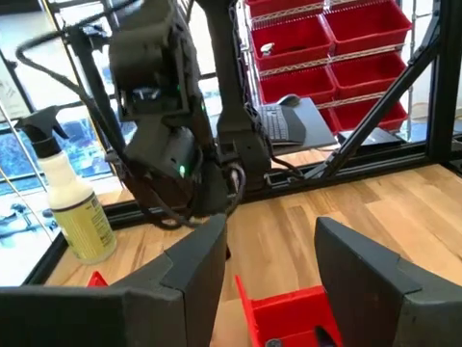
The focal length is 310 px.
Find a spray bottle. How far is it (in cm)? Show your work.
Pixel: (77, 208)
Endpoints: (35, 112), (99, 262)
Size in the image = sqrt((99 - 35)^2 + (262 - 112)^2) = 163 px
Actual size: about 25.1 cm
Distance from the camera = focal length * actual size / size in the image = 310 * 25.1 / 163 = 47.7 cm
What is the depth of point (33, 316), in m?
0.035
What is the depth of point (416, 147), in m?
0.629
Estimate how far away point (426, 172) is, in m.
0.585
